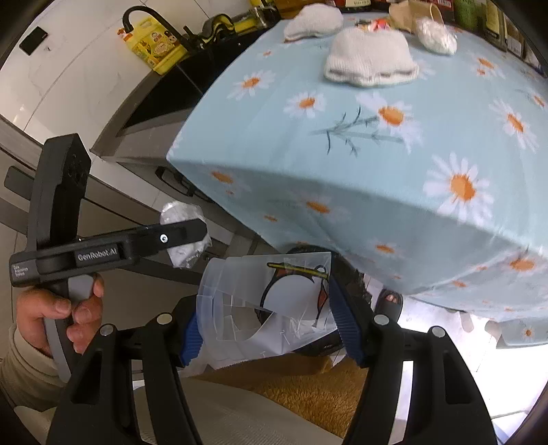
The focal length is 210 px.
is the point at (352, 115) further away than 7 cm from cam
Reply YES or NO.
YES
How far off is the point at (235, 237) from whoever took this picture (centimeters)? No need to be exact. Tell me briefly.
Seen from the camera, the point at (235, 237) lies at a depth of 119 cm.
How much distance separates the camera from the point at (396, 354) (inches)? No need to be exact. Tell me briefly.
In this image, the depth of the point at (396, 354) is roughly 2 in.
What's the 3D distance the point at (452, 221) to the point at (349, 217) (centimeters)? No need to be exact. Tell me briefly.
Going straight from the point at (452, 221) to the point at (349, 217) covers 9 cm.
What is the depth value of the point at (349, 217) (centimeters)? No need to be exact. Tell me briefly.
The depth of the point at (349, 217) is 17 cm.
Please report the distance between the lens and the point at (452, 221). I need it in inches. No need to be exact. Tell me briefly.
From where the picture was taken, the point at (452, 221) is about 4 in away.
